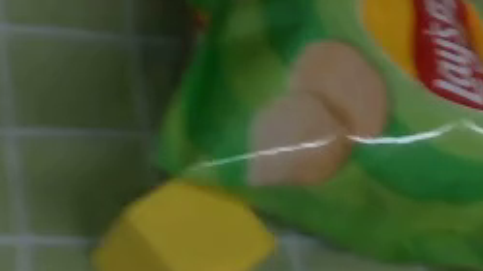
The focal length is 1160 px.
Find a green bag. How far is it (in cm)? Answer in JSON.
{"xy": [354, 97], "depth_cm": 34.0}
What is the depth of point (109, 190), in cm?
39.0
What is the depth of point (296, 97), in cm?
33.8
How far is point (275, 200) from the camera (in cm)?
35.2
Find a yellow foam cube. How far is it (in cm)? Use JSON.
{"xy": [186, 242], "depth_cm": 35.1}
